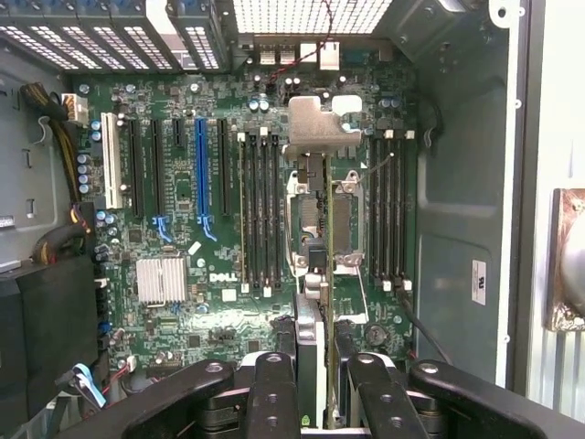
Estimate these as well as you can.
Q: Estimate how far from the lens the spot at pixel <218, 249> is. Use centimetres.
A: 34.7cm
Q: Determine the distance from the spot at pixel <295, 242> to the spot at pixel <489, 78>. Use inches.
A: 8.1in
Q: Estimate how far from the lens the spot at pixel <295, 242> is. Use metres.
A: 0.349m
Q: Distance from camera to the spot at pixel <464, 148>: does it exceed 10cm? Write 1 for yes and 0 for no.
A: 1
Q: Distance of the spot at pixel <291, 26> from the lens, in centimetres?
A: 28.7cm
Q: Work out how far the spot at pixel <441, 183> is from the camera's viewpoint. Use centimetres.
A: 31.4cm
